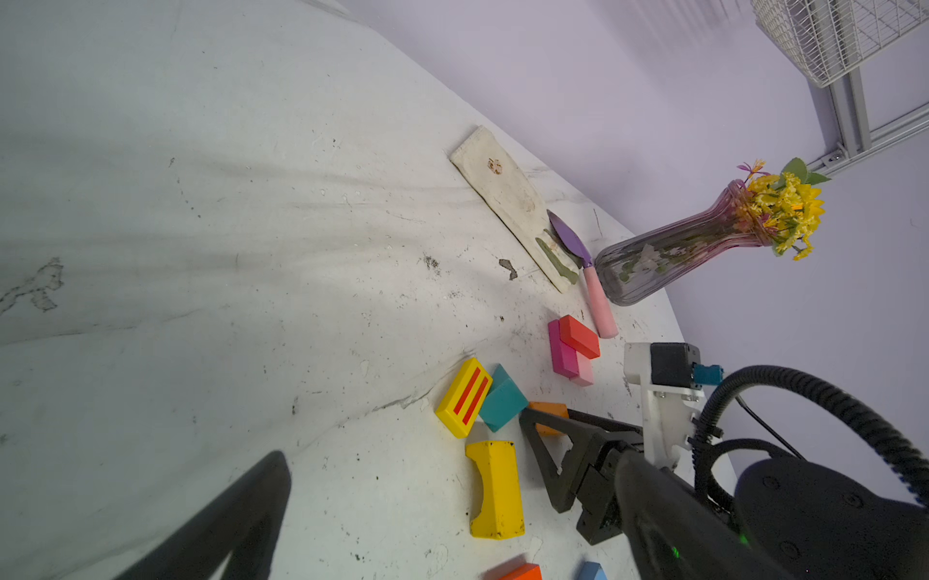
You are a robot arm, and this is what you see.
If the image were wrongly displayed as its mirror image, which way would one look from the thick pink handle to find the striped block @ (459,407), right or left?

right

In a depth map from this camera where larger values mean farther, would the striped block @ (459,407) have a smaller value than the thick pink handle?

yes

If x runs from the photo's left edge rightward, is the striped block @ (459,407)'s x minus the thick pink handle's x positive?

no

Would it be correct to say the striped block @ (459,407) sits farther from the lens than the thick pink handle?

no

